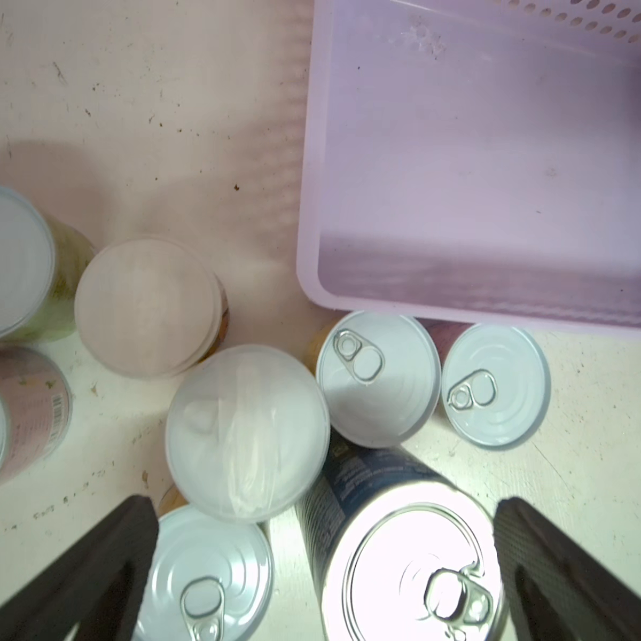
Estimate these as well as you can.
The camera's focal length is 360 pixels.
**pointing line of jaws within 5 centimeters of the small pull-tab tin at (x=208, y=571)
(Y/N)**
N

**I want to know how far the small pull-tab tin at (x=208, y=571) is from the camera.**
approx. 18.2 centimeters

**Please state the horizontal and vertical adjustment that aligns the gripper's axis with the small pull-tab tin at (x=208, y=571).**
5.8 centimeters to the left, then 10.3 centimeters down

